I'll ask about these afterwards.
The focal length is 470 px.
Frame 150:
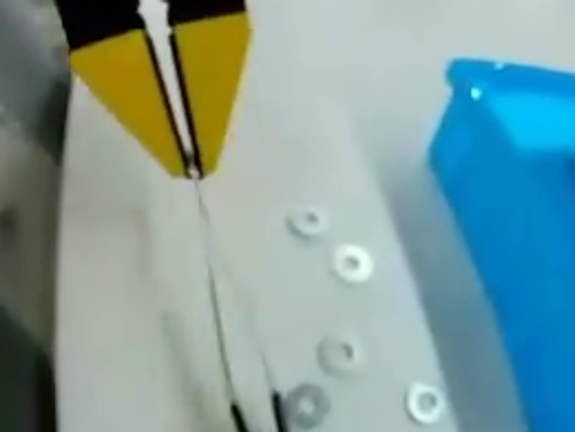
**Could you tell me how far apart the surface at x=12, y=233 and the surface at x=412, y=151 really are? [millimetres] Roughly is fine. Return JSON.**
{"result_mm": 193}

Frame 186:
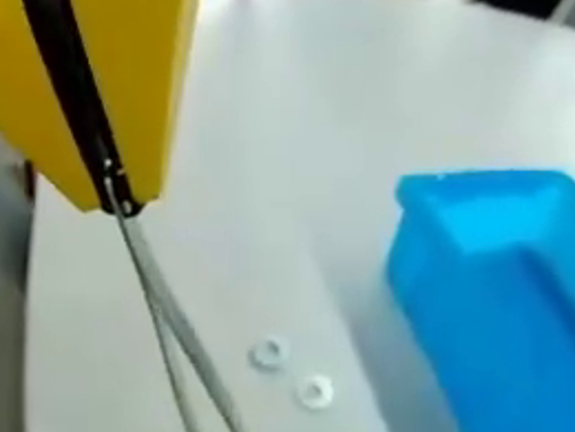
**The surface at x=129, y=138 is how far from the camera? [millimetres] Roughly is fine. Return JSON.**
{"result_mm": 62}

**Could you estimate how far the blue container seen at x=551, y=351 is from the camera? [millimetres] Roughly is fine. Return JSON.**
{"result_mm": 202}

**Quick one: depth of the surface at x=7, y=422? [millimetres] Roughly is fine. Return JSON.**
{"result_mm": 162}

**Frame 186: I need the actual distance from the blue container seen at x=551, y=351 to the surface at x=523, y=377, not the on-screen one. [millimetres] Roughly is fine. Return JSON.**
{"result_mm": 88}

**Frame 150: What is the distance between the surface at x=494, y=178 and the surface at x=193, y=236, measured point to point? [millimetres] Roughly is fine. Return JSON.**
{"result_mm": 120}

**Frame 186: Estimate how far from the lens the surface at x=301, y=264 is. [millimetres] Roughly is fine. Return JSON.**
{"result_mm": 230}

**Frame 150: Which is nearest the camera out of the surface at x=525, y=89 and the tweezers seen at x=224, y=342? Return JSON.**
{"result": "tweezers seen at x=224, y=342"}

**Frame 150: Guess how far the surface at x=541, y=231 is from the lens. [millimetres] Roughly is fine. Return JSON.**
{"result_mm": 145}

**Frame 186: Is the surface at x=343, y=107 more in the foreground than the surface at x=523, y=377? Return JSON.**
{"result": false}

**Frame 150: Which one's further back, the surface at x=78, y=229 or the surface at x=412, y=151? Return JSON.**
{"result": "surface at x=412, y=151"}

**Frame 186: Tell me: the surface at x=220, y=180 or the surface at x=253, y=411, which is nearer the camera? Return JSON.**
{"result": "surface at x=253, y=411"}

